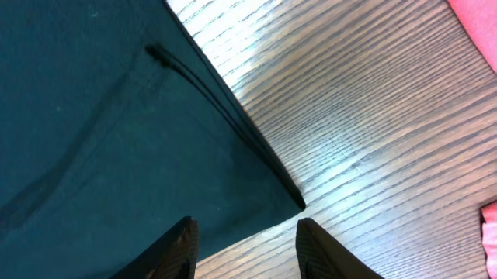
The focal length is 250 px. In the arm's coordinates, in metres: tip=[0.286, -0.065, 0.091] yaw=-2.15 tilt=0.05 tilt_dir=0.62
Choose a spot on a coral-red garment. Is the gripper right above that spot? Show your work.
Coral-red garment: pixel (484, 22)
Where the gripper would land: (252, 131)
Offset right in the picture ≈ 0.133 m
Offset up in the picture ≈ 0.074 m
Picture right, in the arm's axes = (cos(yaw), sin(yaw)) = (cos(-2.15), sin(-2.15)) = (-0.547, -0.837)
Picture up, in the arm's axes = (-sin(yaw), cos(yaw)) = (0.837, -0.547)
Move = offset right * picture right + offset up * picture up = 0.133 * (-0.547, -0.837) + 0.074 * (0.837, -0.547) = (-0.011, -0.152) m
Target = tip + move = (0.286, -0.065) + (-0.011, -0.152) = (0.275, -0.217) m
Length of the move = sqrt((-0.011)^2 + (-0.152)^2) = 0.152 m
Lined up (within 0.02 m)? 0.152 >= 0.02, so no
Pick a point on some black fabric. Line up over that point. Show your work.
Black fabric: pixel (135, 150)
Where the gripper would land: (252, 131)
Offset right in the picture ≈ -0.093 m
Offset up in the picture ≈ -0.019 m
Picture right, in the arm's axes = (cos(yaw), sin(yaw)) = (cos(-2.15), sin(-2.15)) = (-0.547, -0.837)
Picture up, in the arm's axes = (-sin(yaw), cos(yaw)) = (0.837, -0.547)
Move = offset right * picture right + offset up * picture up = -0.093 * (-0.547, -0.837) + (-0.019) * (0.837, -0.547) = (0.035, 0.088) m
Target = tip + move = (0.286, -0.065) + (0.035, 0.088) = (0.321, 0.023) m
Length of the move = sqrt(0.035^2 + 0.088^2) = 0.095 m
Lined up before moving (within 0.02 m)? 0.095 >= 0.02, so no
